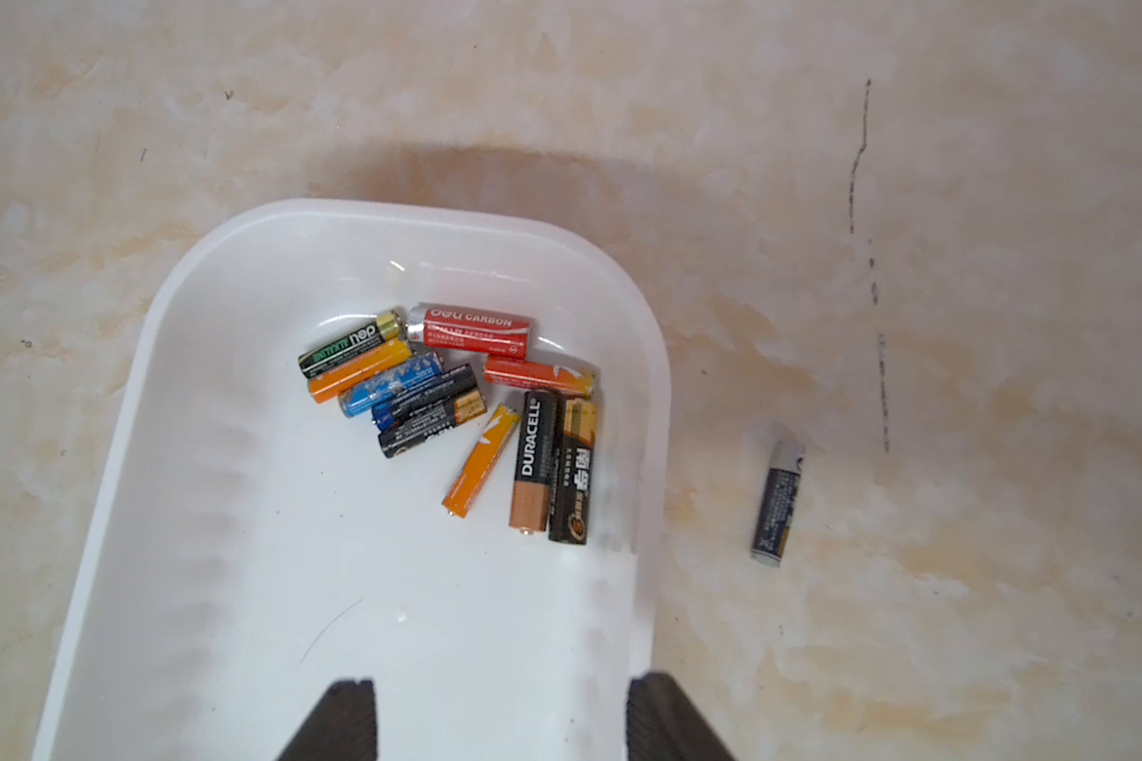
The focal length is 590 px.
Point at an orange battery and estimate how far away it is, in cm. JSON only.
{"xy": [502, 423], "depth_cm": 23.3}
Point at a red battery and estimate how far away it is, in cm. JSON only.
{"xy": [437, 324], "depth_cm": 23.4}
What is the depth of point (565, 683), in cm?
21.3
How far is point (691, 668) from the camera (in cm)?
21.4
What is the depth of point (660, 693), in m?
0.086
